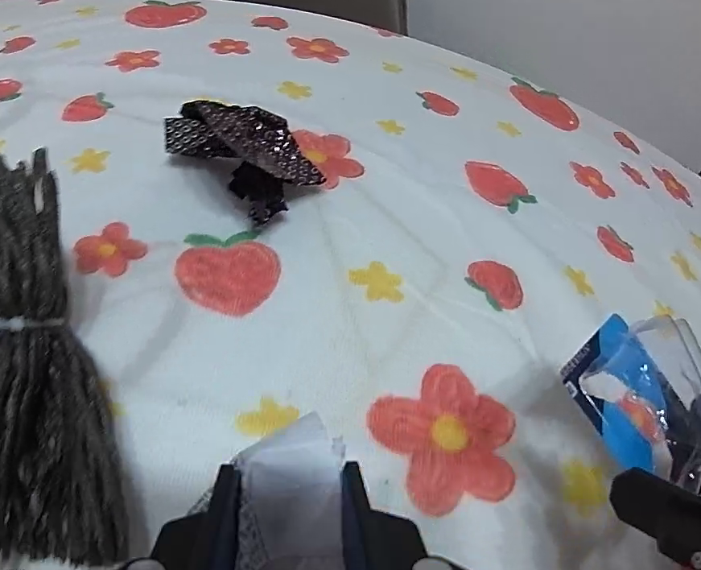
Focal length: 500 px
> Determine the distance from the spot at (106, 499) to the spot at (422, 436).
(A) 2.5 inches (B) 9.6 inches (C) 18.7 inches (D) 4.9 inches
(D) 4.9 inches
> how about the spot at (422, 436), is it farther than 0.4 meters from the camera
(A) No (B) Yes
(A) No
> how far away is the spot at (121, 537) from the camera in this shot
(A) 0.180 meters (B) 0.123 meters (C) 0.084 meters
(B) 0.123 meters
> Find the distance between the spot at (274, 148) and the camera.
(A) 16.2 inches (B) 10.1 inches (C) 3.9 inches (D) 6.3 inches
(B) 10.1 inches
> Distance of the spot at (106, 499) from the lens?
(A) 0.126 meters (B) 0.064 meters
(A) 0.126 meters
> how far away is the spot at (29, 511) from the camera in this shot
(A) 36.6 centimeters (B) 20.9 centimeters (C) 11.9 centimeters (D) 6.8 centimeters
(C) 11.9 centimeters
